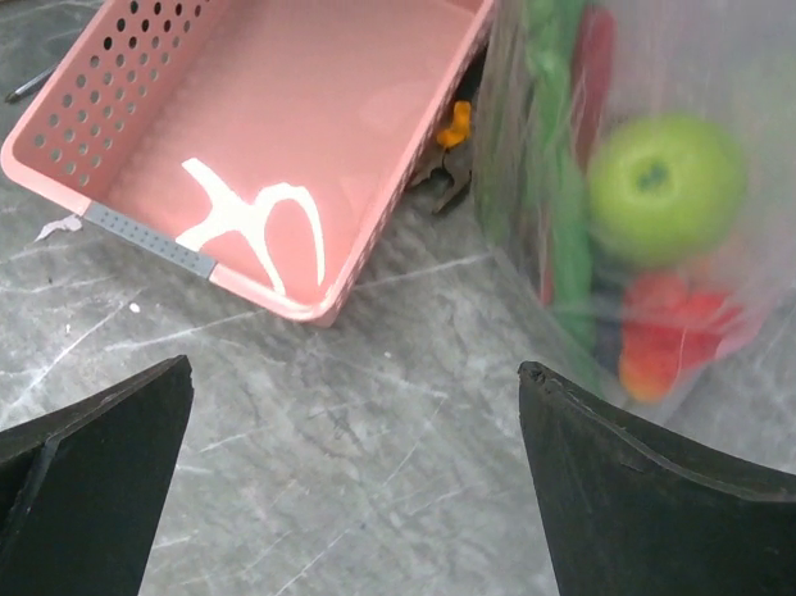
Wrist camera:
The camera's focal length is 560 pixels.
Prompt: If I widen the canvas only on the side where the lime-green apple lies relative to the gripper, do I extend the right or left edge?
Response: right

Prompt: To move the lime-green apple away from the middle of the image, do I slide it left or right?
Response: right

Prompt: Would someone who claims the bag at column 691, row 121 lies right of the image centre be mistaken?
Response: no

